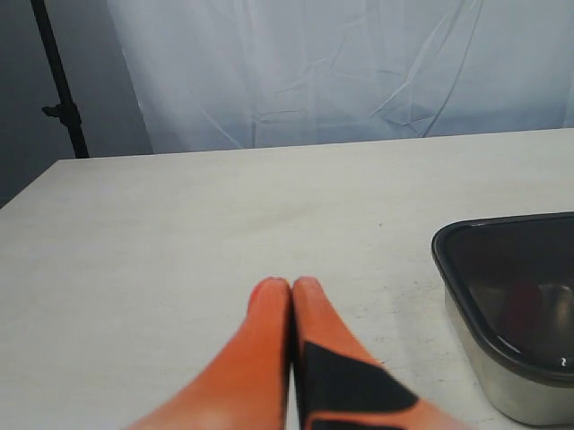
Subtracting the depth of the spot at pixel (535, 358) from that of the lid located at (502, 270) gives 13.6 cm.
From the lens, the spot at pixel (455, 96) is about 73.3 cm away.
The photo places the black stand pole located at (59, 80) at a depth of 73.3 cm.
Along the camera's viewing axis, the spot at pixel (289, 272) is 43.4 cm out.
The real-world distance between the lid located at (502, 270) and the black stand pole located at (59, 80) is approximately 70.6 cm.
